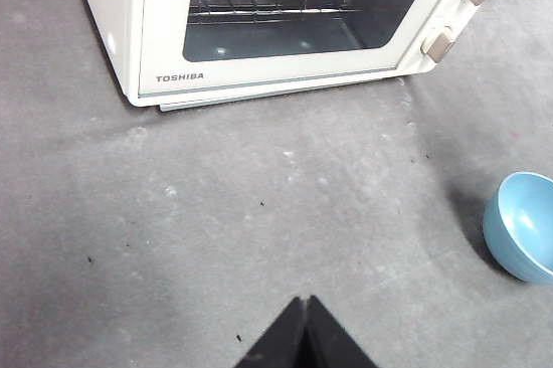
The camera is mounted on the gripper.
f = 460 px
Can you tell me the distance from the gripper's fingers to the cream TOSHIBA oven at column 382, row 7 in millimetres? Number only.
=> 428
